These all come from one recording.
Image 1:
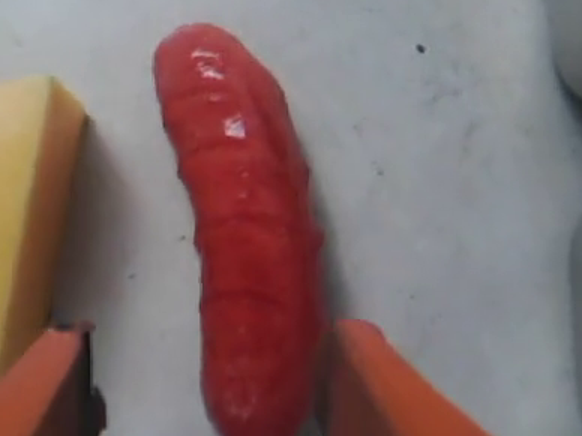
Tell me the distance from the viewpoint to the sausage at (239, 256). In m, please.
~0.154 metres.
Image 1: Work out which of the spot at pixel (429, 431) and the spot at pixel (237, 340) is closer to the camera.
The spot at pixel (429, 431).
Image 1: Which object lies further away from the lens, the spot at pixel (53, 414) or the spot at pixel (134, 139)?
The spot at pixel (134, 139).
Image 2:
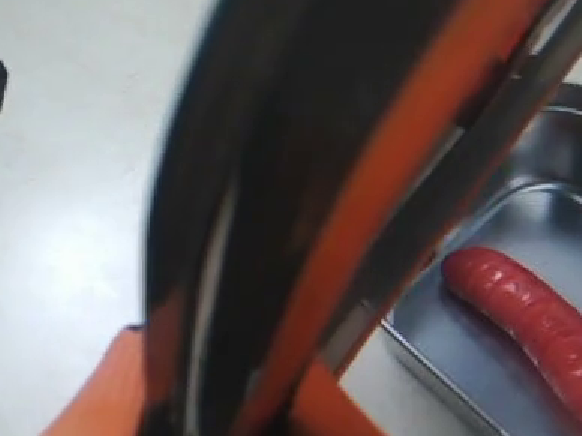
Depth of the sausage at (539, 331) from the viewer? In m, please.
~0.330 metres.
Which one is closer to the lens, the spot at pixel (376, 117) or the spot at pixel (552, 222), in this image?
The spot at pixel (376, 117).
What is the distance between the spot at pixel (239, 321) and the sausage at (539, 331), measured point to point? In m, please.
~0.277 metres.
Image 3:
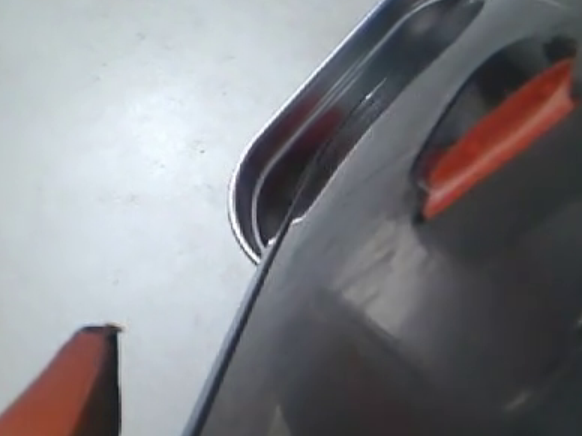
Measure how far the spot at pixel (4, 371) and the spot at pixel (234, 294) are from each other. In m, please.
~0.124 metres.
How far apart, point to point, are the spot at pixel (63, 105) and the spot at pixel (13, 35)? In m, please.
~0.086 metres.
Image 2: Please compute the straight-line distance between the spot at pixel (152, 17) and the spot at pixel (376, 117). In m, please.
~0.511 metres.
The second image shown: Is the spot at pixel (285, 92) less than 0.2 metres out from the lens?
Yes.
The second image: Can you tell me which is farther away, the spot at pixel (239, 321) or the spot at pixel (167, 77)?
The spot at pixel (167, 77).
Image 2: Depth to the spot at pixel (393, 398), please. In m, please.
~0.344 metres.
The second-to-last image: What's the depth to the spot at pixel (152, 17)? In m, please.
~0.544 metres.
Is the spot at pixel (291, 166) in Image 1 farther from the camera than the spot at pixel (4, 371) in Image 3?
No.
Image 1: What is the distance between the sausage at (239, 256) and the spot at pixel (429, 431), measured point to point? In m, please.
~0.072 metres.
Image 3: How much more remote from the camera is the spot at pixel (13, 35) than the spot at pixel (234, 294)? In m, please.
~0.134 metres.
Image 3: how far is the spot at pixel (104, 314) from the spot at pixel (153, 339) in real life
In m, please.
~0.032 metres.
